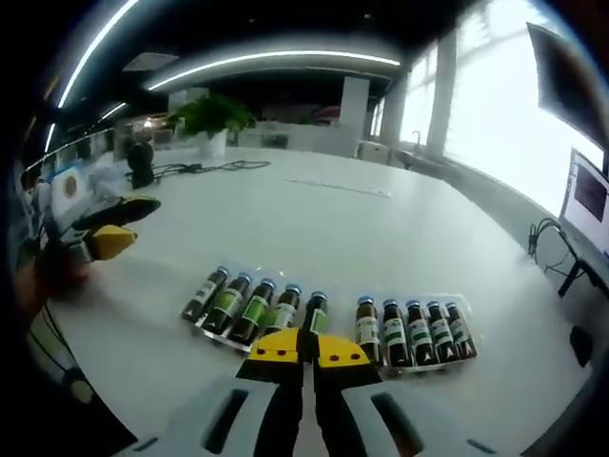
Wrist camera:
does the camera sit more than 50 centimetres from the spot at pixel (x=469, y=187)
(A) Yes
(B) No
Answer:
(A)
Kindly provide the distance between the spot at pixel (x=343, y=63) and the spot at pixel (x=227, y=321).
(A) 354 centimetres
(B) 530 centimetres
Answer:
(B)
depth check: the spot at pixel (x=481, y=178) vs the spot at pixel (x=161, y=306), which is farther
(A) the spot at pixel (x=161, y=306)
(B) the spot at pixel (x=481, y=178)
Answer:
(B)
What's the depth of the spot at pixel (x=341, y=352) in this frame?
(A) 16 centimetres
(B) 8 centimetres
(C) 4 centimetres
(D) 2 centimetres
Answer:
(B)
Could you check which is nearer to the camera, the spot at pixel (x=227, y=321) or the spot at pixel (x=387, y=116)?
(A) the spot at pixel (x=387, y=116)
(B) the spot at pixel (x=227, y=321)
Answer:
(B)
Depth of the spot at pixel (x=343, y=63) from the viewer?
(A) 342 centimetres
(B) 499 centimetres
(C) 727 centimetres
(D) 234 centimetres
Answer:
(A)
